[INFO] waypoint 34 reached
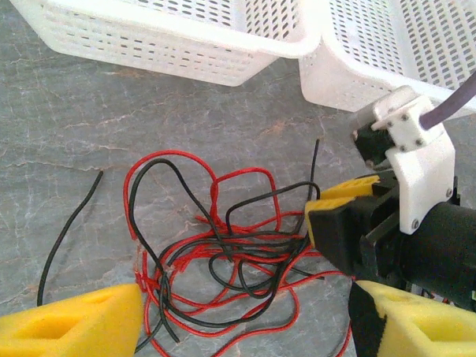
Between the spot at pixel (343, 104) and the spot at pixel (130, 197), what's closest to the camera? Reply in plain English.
Looks like the spot at pixel (130, 197).
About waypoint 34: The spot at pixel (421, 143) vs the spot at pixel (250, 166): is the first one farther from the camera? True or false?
false
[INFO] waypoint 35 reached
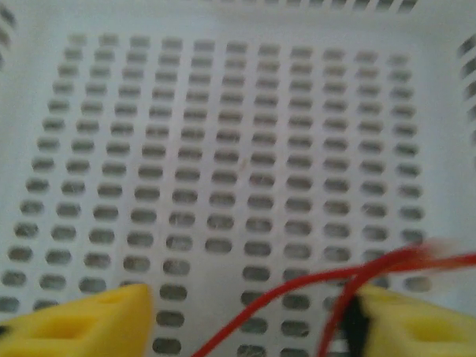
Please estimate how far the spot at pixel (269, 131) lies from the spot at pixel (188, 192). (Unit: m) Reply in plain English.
Roughly 0.043m.
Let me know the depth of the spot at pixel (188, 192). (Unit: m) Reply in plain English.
0.128m, roughly.
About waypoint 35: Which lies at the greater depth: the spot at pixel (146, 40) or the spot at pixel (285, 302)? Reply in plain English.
Looks like the spot at pixel (146, 40).
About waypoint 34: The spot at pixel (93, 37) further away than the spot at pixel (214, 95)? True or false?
false
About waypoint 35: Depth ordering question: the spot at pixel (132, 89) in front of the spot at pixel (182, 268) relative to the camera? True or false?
false
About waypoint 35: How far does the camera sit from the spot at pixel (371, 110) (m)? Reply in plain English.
Around 0.139m.
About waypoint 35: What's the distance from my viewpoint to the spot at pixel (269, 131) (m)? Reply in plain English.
0.136m or so.
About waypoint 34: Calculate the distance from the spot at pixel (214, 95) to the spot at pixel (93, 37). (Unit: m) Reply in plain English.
They're about 0.128m apart.
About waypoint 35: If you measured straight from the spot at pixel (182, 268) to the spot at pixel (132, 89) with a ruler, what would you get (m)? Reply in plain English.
About 0.083m, straight-line.
